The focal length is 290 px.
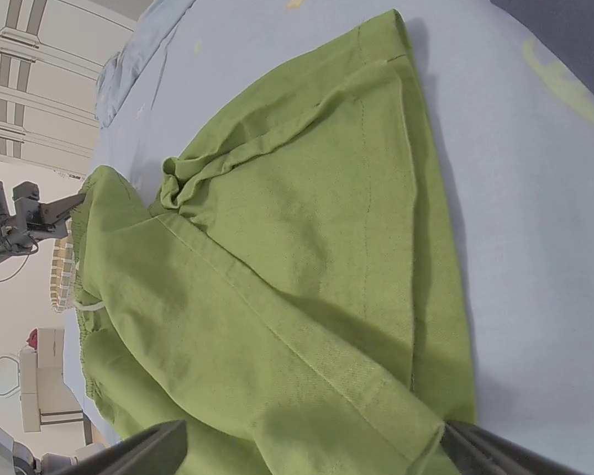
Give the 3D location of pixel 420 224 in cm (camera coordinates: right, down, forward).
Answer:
(4.3, -0.5, 9.6)

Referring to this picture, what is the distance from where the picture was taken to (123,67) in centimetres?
83.6

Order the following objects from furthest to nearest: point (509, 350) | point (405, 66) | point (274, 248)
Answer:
point (274, 248) → point (405, 66) → point (509, 350)

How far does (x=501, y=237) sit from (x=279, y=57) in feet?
0.65

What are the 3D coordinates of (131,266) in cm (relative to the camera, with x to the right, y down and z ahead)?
(-12.3, 1.8, 19.6)

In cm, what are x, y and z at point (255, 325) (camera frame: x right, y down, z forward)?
(-2.0, 4.2, 13.2)

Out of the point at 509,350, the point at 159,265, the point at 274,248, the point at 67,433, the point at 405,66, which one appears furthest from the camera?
the point at 67,433

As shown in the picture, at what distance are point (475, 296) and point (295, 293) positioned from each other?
0.242 feet

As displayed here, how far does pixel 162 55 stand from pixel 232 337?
66.8 centimetres

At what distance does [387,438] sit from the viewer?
65 millimetres

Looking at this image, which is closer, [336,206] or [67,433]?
[336,206]

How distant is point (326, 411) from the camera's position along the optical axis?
0.08 m

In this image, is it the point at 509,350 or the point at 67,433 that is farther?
the point at 67,433

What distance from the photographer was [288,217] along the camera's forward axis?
0.14 m

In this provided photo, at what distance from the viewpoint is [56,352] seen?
2.33 m

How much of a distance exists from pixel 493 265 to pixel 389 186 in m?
0.05

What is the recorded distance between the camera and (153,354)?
164 mm

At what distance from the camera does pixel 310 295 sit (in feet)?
0.40

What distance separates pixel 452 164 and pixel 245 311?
115 millimetres

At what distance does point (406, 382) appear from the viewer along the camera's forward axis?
8.4 cm

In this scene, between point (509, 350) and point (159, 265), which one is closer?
point (509, 350)

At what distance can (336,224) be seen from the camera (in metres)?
0.12

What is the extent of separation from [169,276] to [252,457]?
13.5 cm
